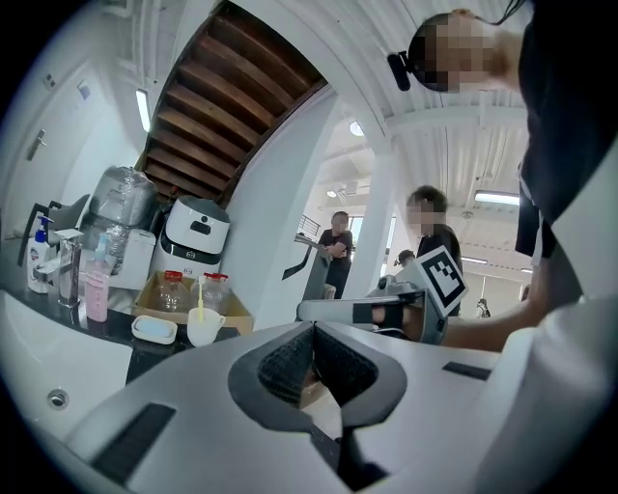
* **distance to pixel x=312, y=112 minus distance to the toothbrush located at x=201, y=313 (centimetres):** 84
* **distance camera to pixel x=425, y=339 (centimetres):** 10
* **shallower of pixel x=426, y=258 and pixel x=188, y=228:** pixel x=426, y=258
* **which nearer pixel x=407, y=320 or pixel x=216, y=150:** pixel x=407, y=320
